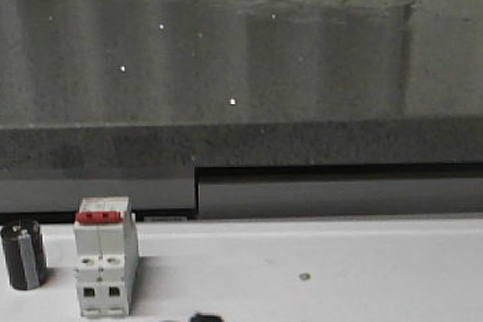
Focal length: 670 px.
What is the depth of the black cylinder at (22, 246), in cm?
51.2
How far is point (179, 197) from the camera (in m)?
0.60
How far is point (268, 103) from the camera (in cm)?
58.4
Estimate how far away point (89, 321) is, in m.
0.48
